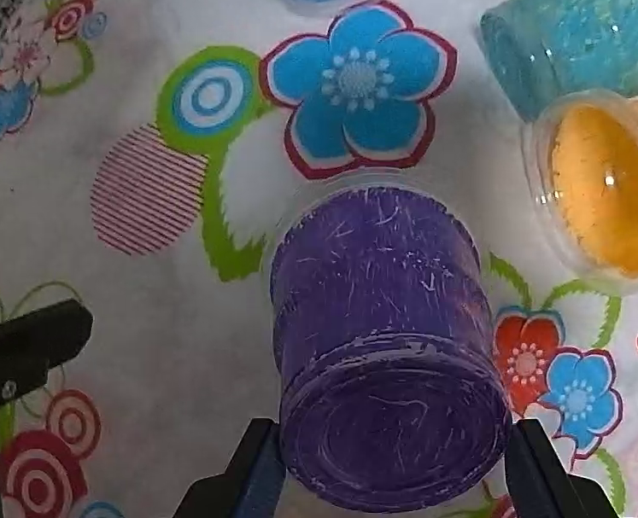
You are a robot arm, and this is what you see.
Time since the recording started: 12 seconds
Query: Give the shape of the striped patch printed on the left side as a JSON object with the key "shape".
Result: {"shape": "circle"}
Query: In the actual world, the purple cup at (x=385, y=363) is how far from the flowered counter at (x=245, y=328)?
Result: Around 11.9 cm.
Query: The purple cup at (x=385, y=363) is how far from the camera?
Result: Around 9.9 cm.
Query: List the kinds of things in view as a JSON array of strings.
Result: ["plastic cups", "patterned cloth", "gripper fingers"]
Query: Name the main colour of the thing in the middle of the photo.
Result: Purple
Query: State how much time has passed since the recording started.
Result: 12 seconds
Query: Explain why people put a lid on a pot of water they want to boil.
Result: A lid keeps the heat in, so the water boils sooner.
